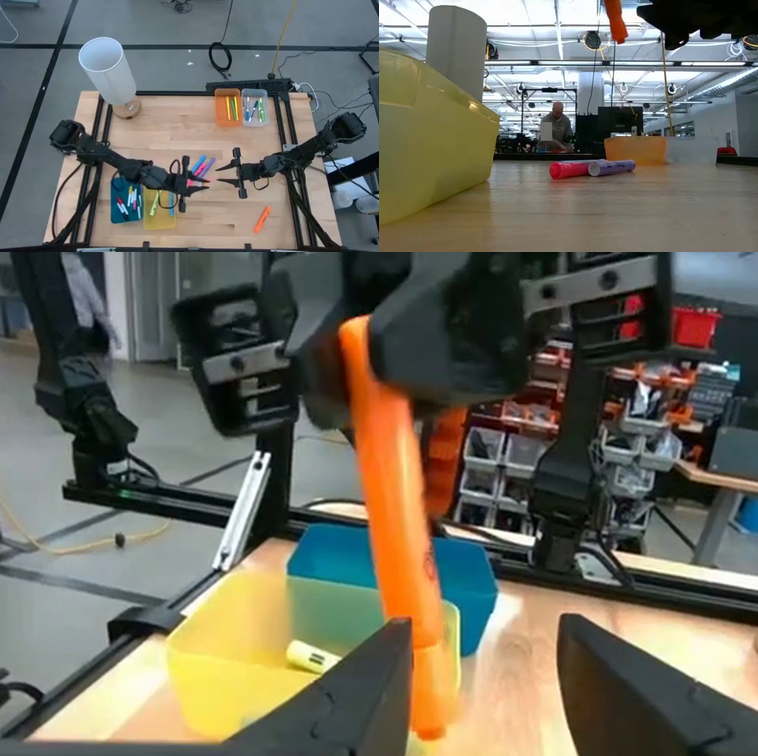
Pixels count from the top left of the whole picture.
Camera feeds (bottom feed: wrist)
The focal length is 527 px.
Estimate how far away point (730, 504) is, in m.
2.360
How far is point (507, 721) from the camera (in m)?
0.401
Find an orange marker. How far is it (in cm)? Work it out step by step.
Pixel: (394, 560)
Endpoints: (370, 533), (427, 524)
Apparent span = sqrt((427 - 370)^2 + (533 - 524)^2) = 58 px
True span: about 1.6 cm
Distance = focal length * true span / apparent span = 527 * 1.6 / 58 = 14.5 cm
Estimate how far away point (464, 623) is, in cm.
46.4
